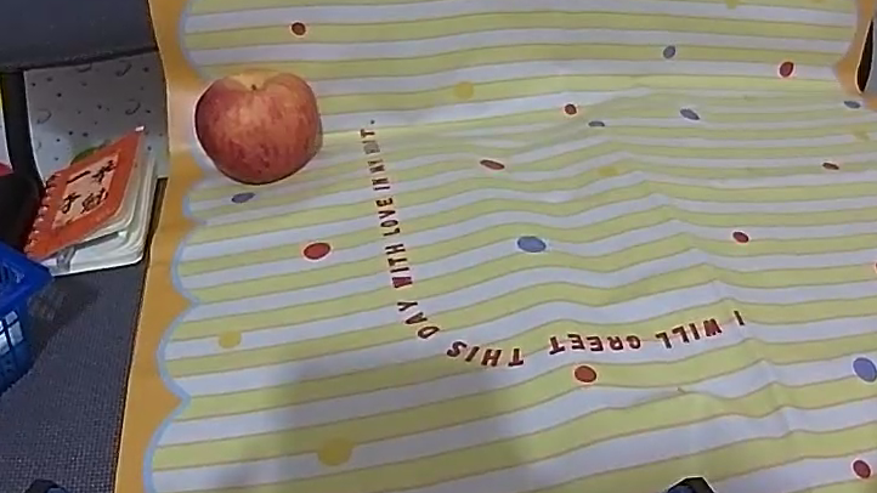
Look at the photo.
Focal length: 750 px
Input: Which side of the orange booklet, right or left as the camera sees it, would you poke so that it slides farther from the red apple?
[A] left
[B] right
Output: B
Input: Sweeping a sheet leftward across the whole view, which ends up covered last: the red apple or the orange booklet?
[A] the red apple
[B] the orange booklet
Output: B
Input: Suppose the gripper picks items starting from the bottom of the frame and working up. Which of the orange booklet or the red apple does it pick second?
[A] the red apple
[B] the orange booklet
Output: A
